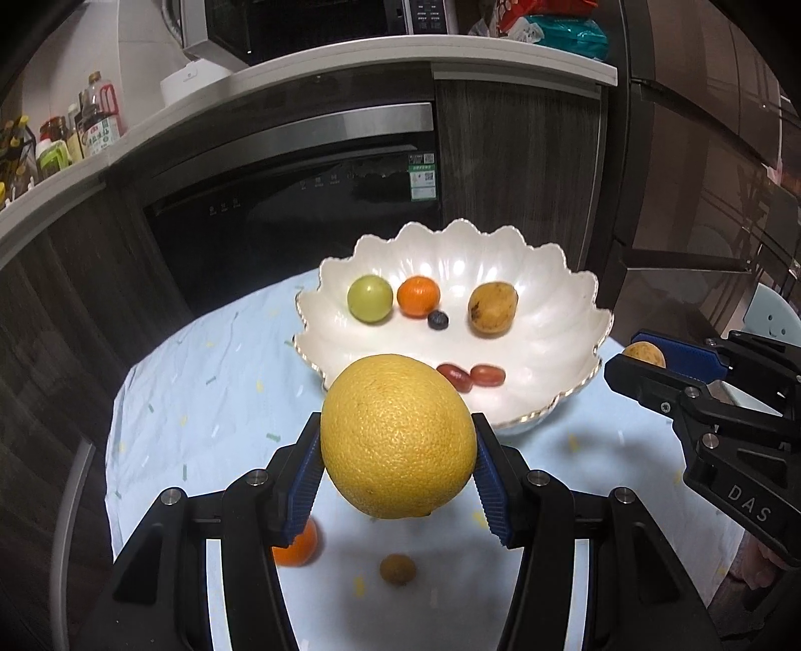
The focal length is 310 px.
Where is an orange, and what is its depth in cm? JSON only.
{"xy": [418, 295], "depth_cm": 31.2}
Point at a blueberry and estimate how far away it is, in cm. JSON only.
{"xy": [438, 319], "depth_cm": 30.7}
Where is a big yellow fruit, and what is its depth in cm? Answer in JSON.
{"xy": [396, 428], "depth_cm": 8.2}
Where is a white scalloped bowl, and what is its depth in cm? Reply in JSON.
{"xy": [549, 358], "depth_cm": 26.2}
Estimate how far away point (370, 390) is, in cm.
9.0
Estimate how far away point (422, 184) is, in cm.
47.3
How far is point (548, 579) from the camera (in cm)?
4.2
